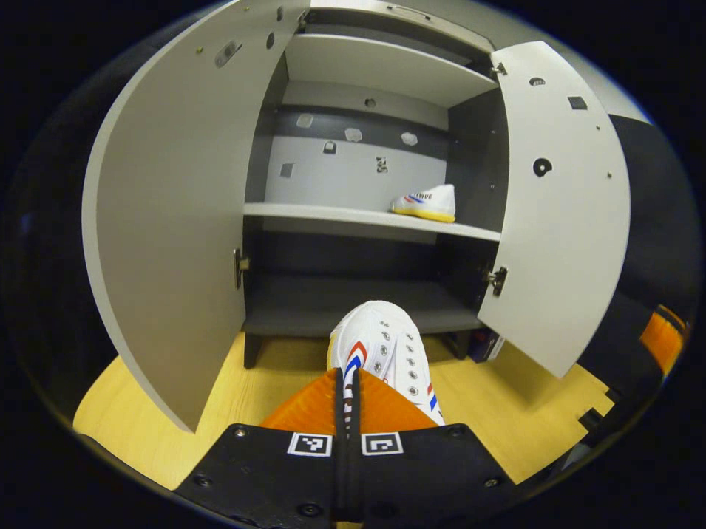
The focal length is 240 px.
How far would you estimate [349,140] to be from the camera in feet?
1.792

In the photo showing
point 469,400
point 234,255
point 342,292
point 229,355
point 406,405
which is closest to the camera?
point 406,405

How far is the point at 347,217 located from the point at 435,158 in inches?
18.35

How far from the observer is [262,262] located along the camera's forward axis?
57.2 centimetres

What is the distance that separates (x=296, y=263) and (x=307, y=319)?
261 millimetres

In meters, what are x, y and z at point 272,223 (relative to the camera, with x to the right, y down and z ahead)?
(-0.201, -0.117, 0.557)

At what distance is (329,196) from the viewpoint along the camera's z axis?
1.936ft

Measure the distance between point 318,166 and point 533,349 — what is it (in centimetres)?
64.3

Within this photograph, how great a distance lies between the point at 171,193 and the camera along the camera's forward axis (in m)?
0.121

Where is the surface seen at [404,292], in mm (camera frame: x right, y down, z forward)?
(119, 73, 537)

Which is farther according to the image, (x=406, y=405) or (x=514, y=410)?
(x=514, y=410)

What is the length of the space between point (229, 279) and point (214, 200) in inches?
4.48

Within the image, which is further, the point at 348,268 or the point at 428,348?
the point at 348,268

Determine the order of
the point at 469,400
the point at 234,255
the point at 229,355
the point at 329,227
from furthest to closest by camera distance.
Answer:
the point at 329,227 → the point at 229,355 → the point at 469,400 → the point at 234,255

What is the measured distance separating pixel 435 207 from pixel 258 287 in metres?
0.381

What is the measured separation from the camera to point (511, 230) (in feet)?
1.159

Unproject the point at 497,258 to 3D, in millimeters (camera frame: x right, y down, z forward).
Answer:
(275, -13, 392)

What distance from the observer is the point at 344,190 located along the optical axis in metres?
0.591

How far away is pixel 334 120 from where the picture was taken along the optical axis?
520mm

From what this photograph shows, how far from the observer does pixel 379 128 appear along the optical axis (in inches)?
21.55

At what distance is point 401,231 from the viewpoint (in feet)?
2.068

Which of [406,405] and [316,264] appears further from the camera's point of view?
[316,264]

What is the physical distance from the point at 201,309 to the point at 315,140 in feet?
1.778
